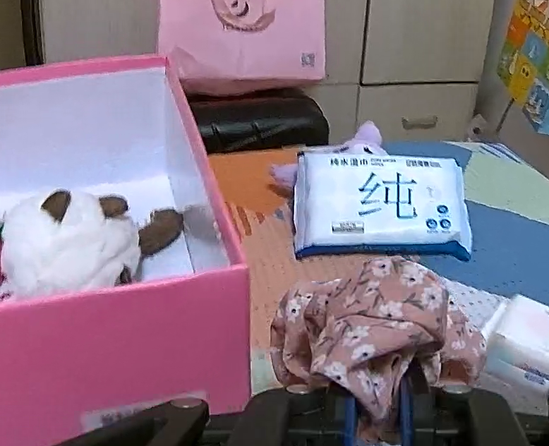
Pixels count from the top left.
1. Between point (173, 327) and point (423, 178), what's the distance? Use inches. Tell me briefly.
~10.1 inches
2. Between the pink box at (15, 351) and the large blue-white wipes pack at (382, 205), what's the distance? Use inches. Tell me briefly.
~10.5 inches
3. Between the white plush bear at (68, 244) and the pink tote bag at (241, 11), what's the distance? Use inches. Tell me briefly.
~30.4 inches
